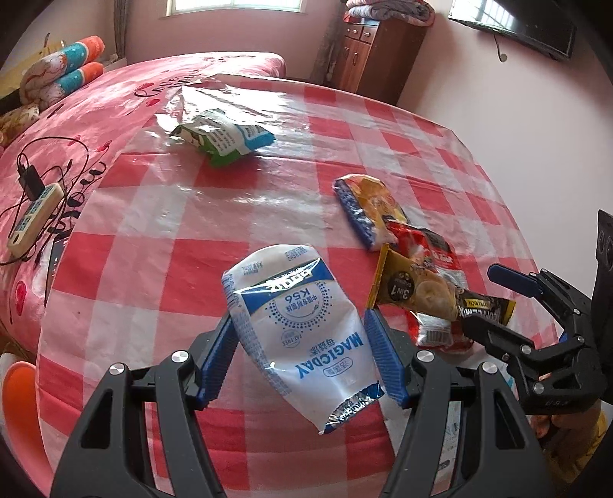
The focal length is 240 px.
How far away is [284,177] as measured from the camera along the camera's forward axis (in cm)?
21.0

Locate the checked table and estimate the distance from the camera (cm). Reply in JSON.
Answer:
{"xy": [153, 230], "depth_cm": 15.5}

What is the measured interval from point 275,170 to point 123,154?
182mm

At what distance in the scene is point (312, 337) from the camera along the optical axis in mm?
98

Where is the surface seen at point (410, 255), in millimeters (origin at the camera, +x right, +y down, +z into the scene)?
(81, 4, 163)

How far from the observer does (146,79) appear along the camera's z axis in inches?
25.21

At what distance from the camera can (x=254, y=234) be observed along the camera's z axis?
0.558 feet

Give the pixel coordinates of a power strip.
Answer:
[35,218]

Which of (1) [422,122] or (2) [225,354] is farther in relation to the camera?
(1) [422,122]

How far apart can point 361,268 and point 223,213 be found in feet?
0.372

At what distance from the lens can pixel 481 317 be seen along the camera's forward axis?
0.357 feet

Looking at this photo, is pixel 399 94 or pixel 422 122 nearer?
pixel 422 122

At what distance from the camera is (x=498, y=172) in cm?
60.9

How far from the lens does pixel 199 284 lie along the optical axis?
0.141m

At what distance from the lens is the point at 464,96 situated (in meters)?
0.701

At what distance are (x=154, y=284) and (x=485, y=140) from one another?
107.4cm

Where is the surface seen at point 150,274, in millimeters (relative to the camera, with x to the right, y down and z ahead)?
(-104, 17, 137)

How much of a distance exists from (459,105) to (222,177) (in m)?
1.144

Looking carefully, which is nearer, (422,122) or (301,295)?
(301,295)
